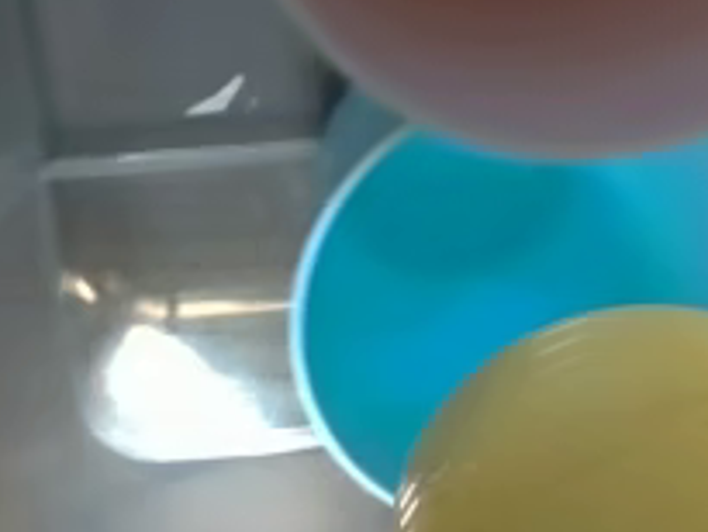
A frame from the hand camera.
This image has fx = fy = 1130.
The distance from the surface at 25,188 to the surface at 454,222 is 10 centimeters.
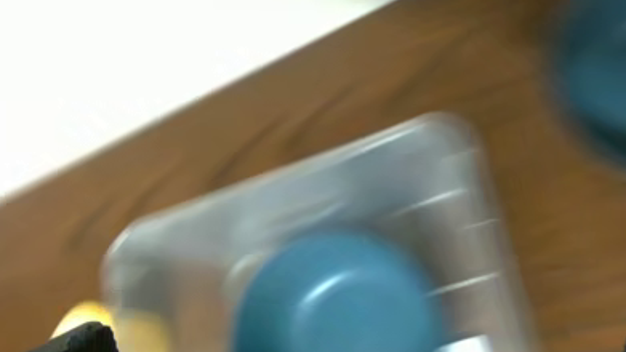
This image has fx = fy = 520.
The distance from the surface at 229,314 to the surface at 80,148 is 28 centimeters.
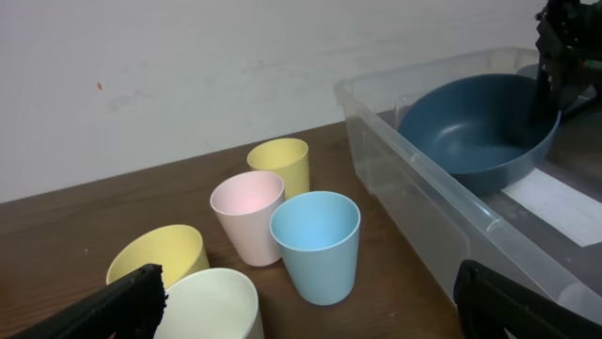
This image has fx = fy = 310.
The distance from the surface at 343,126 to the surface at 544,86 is 35 centimeters.
